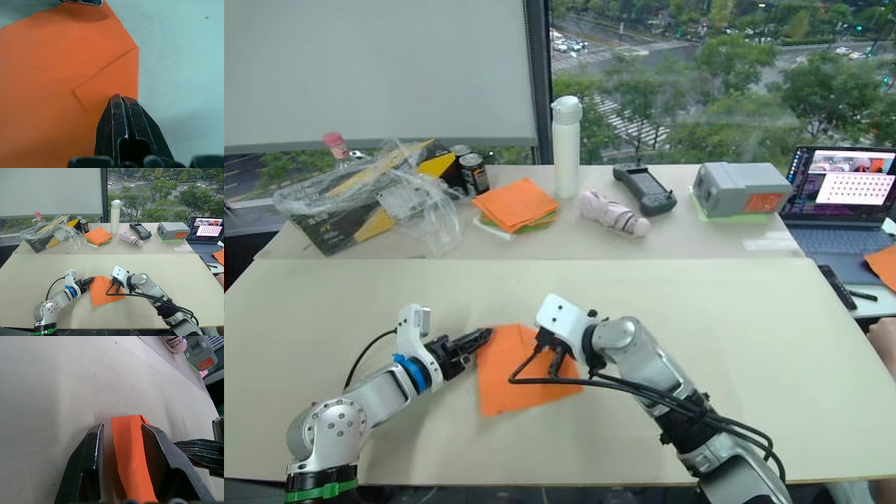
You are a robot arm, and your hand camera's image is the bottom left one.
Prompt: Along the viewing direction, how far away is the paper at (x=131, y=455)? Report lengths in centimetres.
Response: Roughly 11.0cm from the viewpoint.

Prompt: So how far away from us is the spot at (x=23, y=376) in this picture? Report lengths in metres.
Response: It's about 0.083m away.

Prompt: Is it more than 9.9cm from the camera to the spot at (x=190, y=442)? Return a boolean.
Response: true

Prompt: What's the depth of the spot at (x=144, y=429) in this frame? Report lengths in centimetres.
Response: 9.4cm.

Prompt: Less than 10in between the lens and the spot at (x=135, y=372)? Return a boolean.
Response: true

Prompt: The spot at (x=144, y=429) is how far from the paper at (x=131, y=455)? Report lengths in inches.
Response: I get 1.1in.

